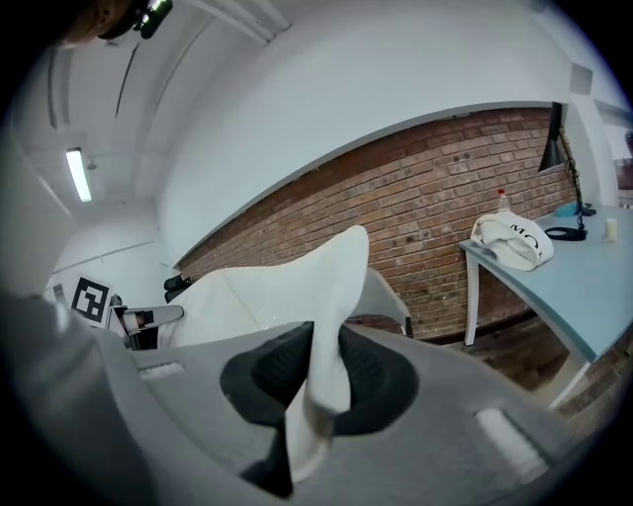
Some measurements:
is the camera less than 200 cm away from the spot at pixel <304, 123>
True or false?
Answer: True
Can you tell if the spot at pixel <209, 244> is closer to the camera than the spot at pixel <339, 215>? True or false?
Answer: False
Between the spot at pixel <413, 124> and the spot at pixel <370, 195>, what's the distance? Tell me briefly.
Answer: Just about 45.3 cm.
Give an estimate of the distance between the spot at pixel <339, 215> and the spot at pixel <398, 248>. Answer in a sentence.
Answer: That's roughly 40.4 cm.
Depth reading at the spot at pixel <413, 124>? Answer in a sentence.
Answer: The camera is 54.4 cm from the spot at pixel <413, 124>.
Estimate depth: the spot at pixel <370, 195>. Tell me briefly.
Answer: About 81.1 cm from the camera.
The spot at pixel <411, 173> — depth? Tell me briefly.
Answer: 68.5 cm, roughly.
